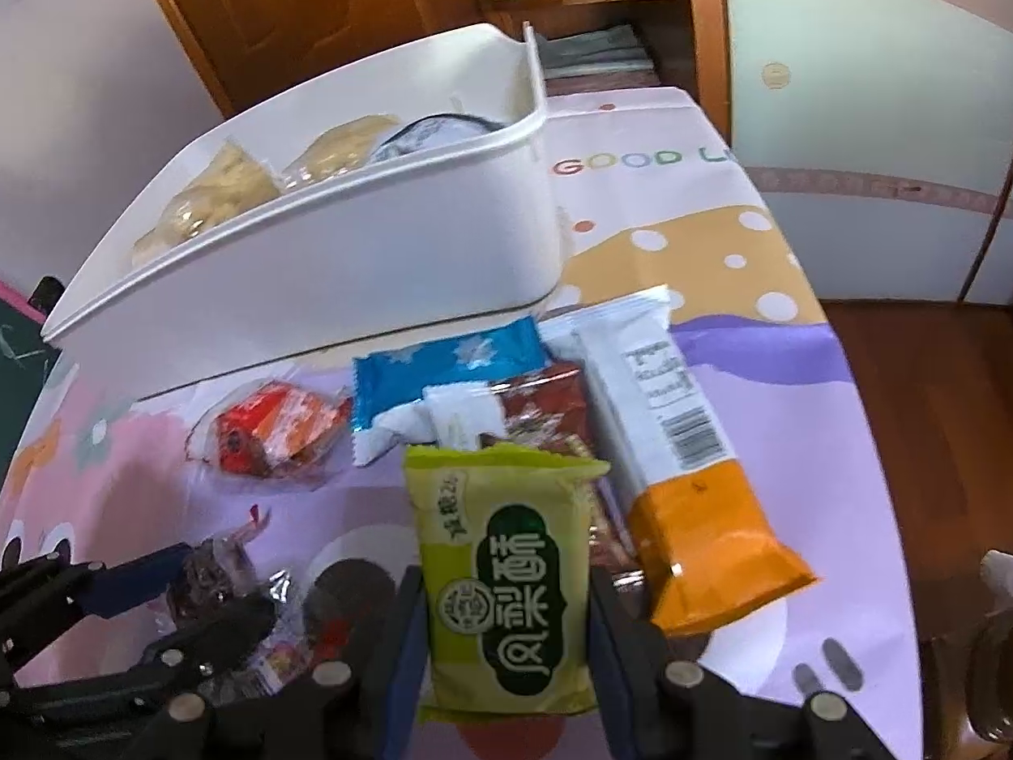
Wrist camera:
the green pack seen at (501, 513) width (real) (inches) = 1.4
